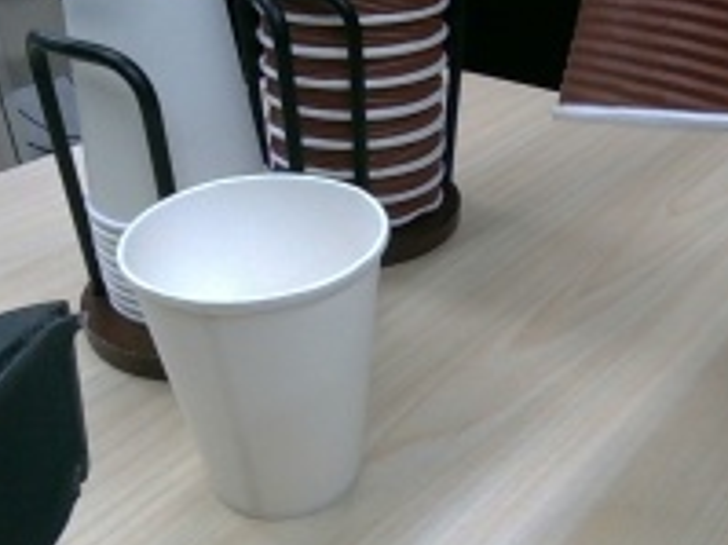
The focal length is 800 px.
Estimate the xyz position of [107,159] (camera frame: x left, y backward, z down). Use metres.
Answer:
(0.094, -0.294, -0.042)

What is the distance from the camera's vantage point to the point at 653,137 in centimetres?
49.6

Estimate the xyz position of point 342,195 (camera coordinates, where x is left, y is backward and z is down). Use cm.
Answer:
(0.7, -24.8, -2.4)

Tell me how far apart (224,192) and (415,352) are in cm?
10.9

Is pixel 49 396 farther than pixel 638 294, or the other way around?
pixel 638 294

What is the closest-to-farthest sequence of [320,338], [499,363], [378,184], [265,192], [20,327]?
1. [20,327]
2. [320,338]
3. [265,192]
4. [499,363]
5. [378,184]

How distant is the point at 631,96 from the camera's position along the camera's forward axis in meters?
0.19

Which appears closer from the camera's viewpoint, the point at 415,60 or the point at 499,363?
the point at 499,363

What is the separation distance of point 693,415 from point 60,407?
251 mm

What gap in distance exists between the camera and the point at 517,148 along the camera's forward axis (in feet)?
1.61

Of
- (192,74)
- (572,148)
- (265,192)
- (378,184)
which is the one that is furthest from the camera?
(572,148)

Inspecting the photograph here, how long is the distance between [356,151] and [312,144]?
21 mm

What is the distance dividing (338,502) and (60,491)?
0.583 feet

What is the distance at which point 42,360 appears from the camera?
0.277 feet

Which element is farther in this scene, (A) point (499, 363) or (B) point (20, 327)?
(A) point (499, 363)

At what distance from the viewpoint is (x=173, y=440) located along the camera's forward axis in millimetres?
286

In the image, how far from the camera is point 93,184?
307 mm

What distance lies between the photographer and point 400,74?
344 millimetres

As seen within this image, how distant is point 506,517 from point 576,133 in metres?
0.32

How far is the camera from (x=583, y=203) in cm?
42.5

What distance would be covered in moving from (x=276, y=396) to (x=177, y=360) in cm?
2.9

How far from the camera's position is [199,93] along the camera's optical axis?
0.28 meters

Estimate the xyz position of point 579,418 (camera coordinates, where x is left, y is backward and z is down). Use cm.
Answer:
(-7.8, -28.6, 5.3)
